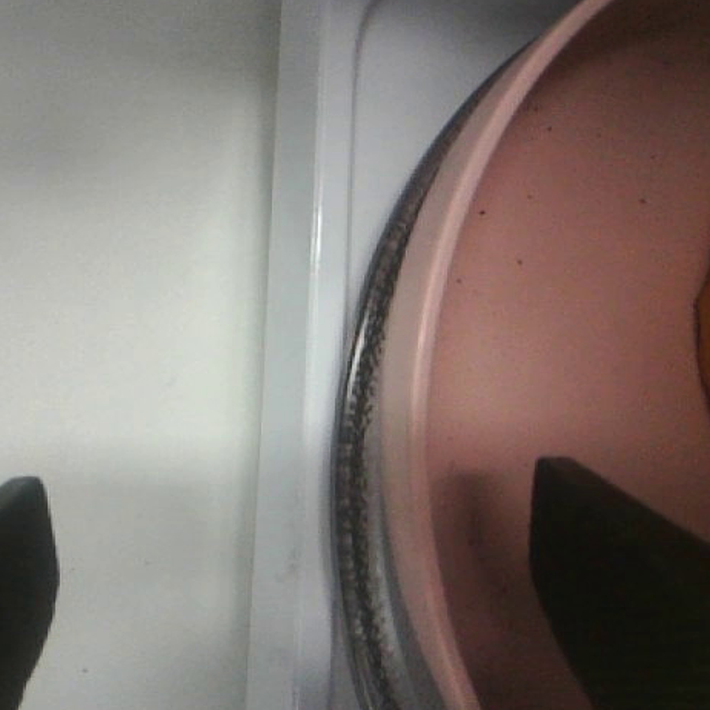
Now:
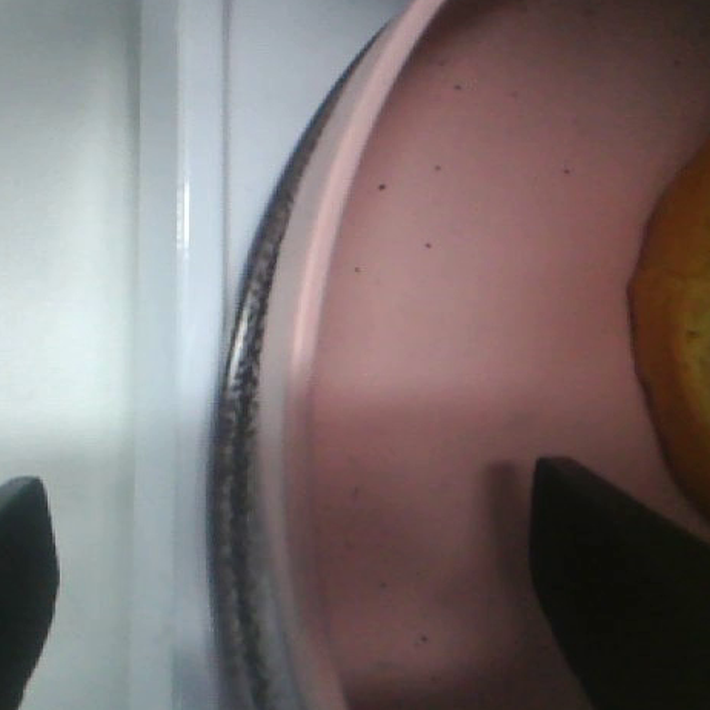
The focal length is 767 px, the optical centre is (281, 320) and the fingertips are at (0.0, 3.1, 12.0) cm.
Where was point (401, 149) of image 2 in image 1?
[500, 181]
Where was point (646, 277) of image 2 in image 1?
out of view
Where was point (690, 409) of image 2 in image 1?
out of view
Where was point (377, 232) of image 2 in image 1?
[474, 251]
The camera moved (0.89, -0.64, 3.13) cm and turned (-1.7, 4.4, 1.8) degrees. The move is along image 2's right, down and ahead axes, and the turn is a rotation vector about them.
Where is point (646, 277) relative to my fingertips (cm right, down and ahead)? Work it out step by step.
Match in image 1: out of view, so can't triangulate
Estimated depth ≈ 15.1 cm
Right of the camera = (x - centre x) × depth / focal length = (646 - 281) × 15.1 / 767 = 7.2 cm
Down from the camera = (y - centre y) × depth / focal length = (277 - 320) × 15.1 / 767 = -0.8 cm
From the fingertips = (right, down, depth) - fingertips = (7.2, -0.8, 15.1) - (0.0, 3.1, 12.0) = (7.2, -3.9, 3.1) cm
Between the fingers? no
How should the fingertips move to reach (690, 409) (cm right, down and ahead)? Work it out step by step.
Match in image 1: out of view, so can't triangulate
Estimated depth ≈ 14.1 cm
Right of the camera = (x - centre x) × depth / focal length = (690 - 281) × 14.1 / 767 = 7.5 cm
Down from the camera = (y - centre y) × depth / focal length = (409 - 320) × 14.1 / 767 = 1.6 cm
From the fingertips = (right, down, depth) - fingertips = (7.5, 1.6, 14.1) - (0.0, 3.1, 12.0) = (7.5, -1.5, 2.1) cm
Between the fingers? no
